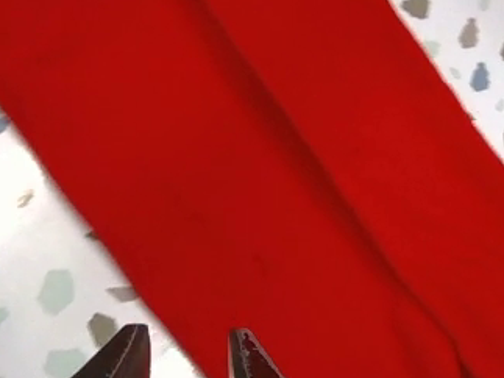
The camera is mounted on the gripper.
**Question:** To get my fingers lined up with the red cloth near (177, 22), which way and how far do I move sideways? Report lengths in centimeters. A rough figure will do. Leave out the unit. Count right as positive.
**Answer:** -1

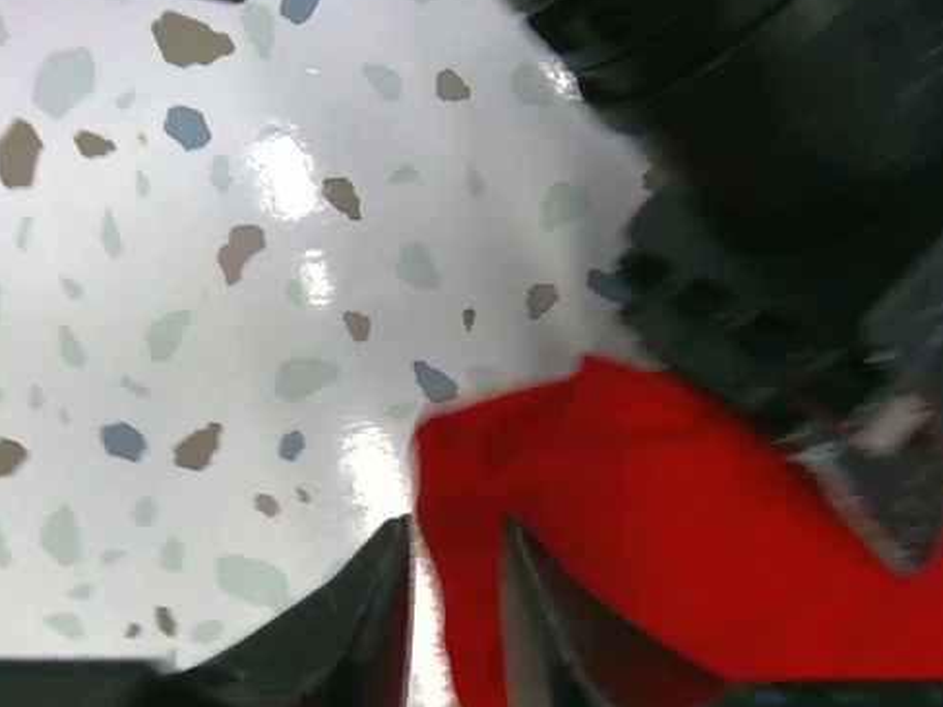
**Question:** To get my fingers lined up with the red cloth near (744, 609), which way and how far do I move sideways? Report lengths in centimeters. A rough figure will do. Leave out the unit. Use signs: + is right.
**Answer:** 8

